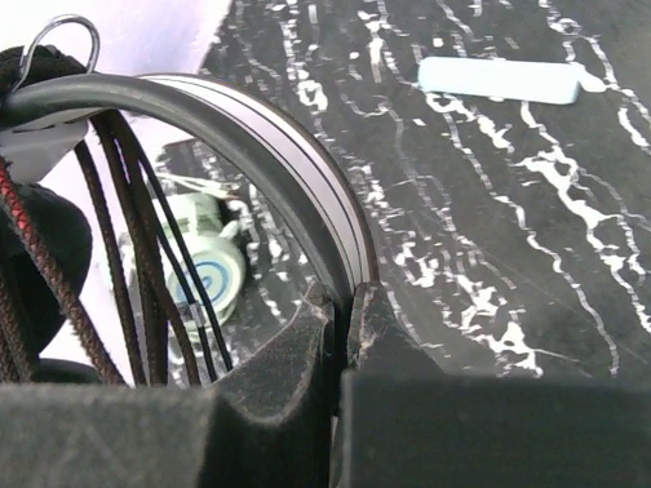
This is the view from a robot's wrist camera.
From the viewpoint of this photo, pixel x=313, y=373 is 8.6 centimeters away.
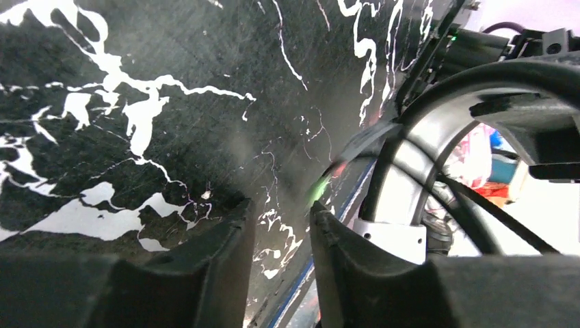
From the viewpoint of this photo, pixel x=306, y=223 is 23.3 centimeters away.
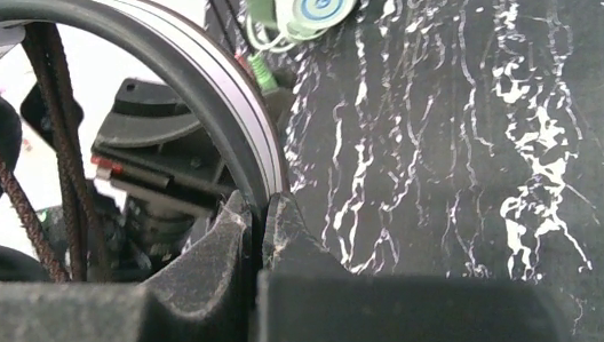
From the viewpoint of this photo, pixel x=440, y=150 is 53.5 centimeters away.
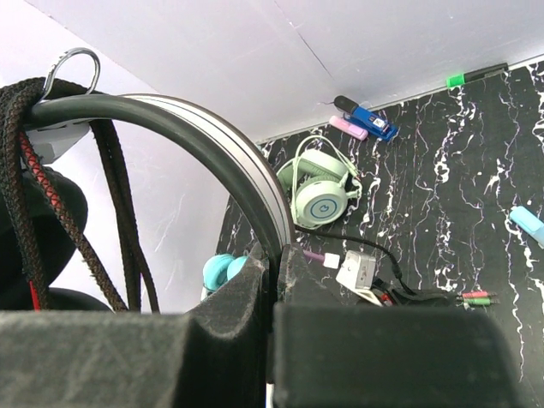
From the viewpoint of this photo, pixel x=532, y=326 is 45.8 centimeters away.
